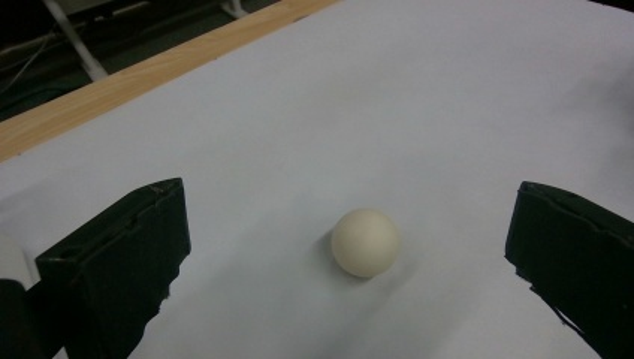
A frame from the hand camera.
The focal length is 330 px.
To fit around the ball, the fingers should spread 3.8cm.
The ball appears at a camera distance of 17.9cm.
